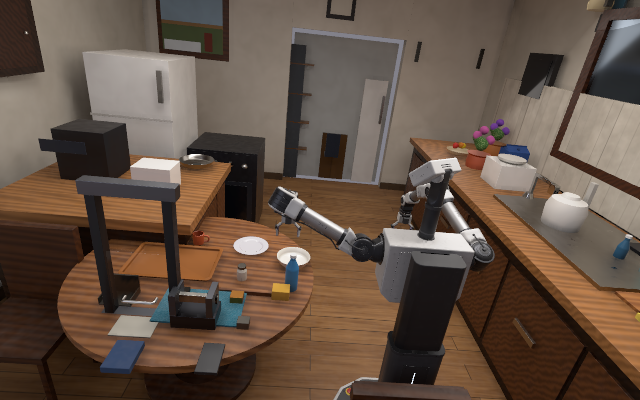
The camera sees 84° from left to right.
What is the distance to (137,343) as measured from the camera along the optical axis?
1488 mm

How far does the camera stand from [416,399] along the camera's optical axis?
1298 millimetres

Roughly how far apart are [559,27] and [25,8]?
4.68m

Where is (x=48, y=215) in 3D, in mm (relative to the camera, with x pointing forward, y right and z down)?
(2083, -1577, 90)

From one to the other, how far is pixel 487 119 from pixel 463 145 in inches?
46.92

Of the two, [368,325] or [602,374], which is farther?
[368,325]

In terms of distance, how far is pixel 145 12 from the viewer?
177.19 inches

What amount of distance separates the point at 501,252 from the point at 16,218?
10.078 feet

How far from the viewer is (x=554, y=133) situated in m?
3.45

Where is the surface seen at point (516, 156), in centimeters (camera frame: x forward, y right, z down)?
(327.6, 179.5, -39.7)

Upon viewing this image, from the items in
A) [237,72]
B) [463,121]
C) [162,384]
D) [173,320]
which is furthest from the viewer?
[463,121]

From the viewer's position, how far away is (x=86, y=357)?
7.525ft

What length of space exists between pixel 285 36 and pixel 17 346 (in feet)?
13.69

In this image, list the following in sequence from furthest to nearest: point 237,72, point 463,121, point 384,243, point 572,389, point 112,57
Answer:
point 463,121 → point 237,72 → point 112,57 → point 572,389 → point 384,243

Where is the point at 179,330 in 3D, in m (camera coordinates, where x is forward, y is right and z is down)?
(1.609, -0.630, 0.586)

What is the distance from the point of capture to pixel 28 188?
234.2 centimetres

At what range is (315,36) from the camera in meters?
4.88

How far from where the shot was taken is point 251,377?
7.389ft

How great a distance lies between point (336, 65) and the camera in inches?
198.54

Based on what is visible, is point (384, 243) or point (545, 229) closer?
point (384, 243)

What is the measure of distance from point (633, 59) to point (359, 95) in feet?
10.22

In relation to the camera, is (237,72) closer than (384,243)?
No

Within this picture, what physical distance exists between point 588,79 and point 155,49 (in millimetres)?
4831
